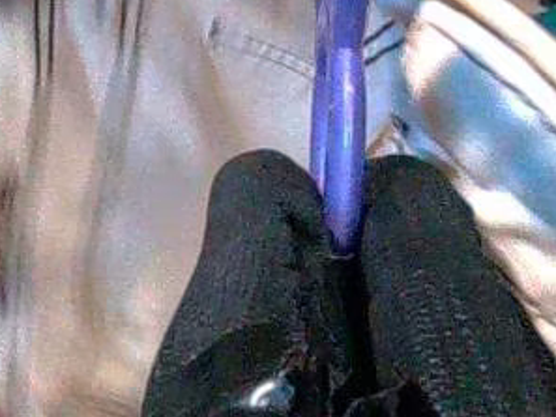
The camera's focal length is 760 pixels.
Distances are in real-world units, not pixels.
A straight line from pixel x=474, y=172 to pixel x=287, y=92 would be 5cm long.
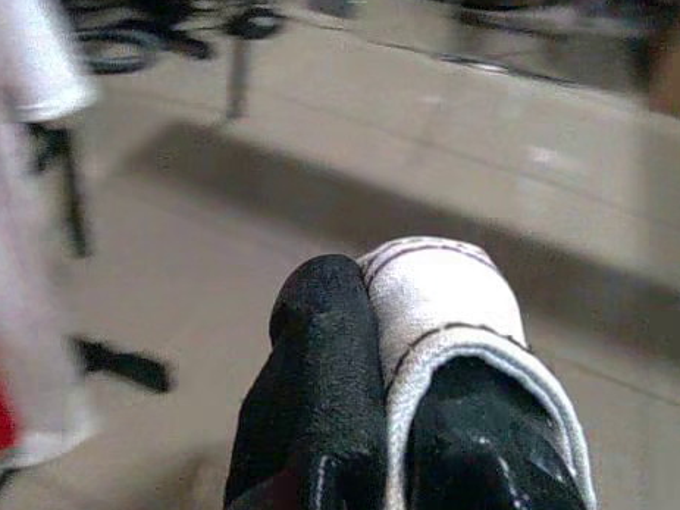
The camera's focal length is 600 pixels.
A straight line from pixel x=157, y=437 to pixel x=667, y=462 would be 74cm long.
